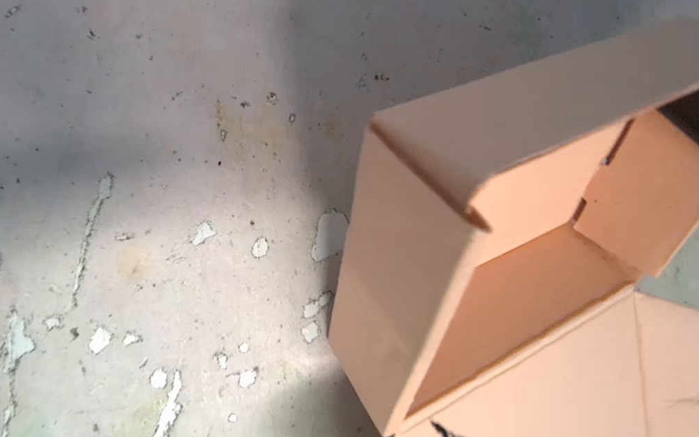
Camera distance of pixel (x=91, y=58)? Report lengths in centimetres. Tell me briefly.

The distance between the lens and pixel (x=91, y=58) is 13 centimetres.

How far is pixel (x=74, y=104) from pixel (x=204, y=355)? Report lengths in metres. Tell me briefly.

The actual distance between pixel (x=74, y=104) and pixel (x=204, y=355) is close to 0.09 metres.

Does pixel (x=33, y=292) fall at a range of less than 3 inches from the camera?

Nope

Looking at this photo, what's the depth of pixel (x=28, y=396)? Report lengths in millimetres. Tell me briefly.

Pixel (x=28, y=396) sits 139 millimetres from the camera.

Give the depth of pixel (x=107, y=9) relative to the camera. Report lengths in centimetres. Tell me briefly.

Pixel (x=107, y=9) sits 13 centimetres from the camera.

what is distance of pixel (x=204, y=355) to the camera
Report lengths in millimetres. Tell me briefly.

From the viewpoint of this photo, pixel (x=204, y=355) is 169 millimetres away.

